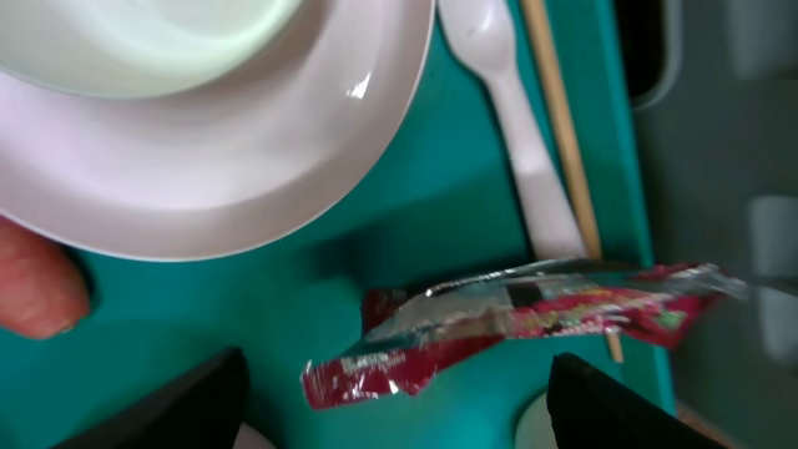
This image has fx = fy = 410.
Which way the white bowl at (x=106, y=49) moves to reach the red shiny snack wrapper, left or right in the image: right.
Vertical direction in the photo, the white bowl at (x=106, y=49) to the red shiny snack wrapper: down.
